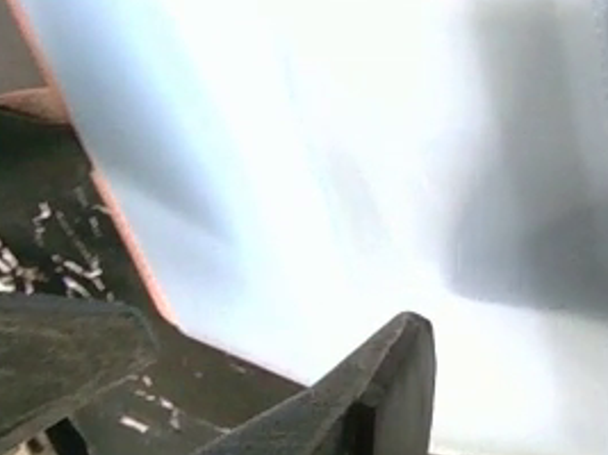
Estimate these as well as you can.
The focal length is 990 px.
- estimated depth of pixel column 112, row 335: 7.1 in
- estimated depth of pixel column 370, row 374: 4.5 in
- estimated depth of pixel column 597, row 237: 5.6 in
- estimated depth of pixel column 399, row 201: 6.6 in
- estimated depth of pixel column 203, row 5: 6.7 in
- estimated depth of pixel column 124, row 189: 8.7 in
